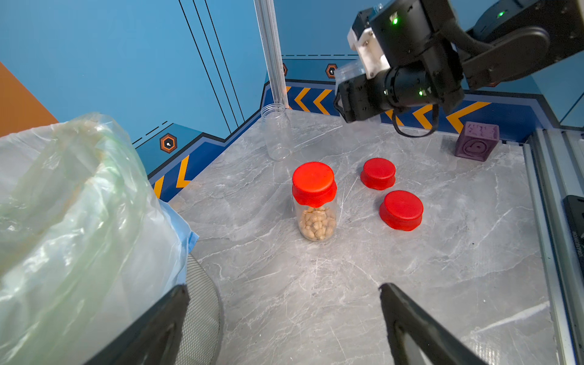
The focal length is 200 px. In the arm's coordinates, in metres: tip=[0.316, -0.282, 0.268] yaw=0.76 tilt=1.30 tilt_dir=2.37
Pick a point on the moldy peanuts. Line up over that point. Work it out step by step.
Moldy peanuts: at (316, 224)
Where the gripper would land: below the image
Error right in the image ≈ 0.022 m
Error up in the image ≈ 0.172 m
Image right, in the arm's axes = (cos(yaw), sin(yaw)) = (cos(0.76), sin(0.76)) = (0.725, 0.689)
Image up, in the arm's axes = (-sin(yaw), cos(yaw)) = (-0.689, 0.725)
Move = error right × image right + error up × image up = 0.022 × (0.725, 0.689) + 0.172 × (-0.689, 0.725) = (-0.103, 0.140) m
New position = tip + move = (0.316, -0.282) + (-0.103, 0.140) = (0.213, -0.142) m
Length of the move = √((-0.103)² + 0.140²) = 0.174 m
Lined up before the move (within 0.02 m)? 0.174 ≥ 0.02, so no
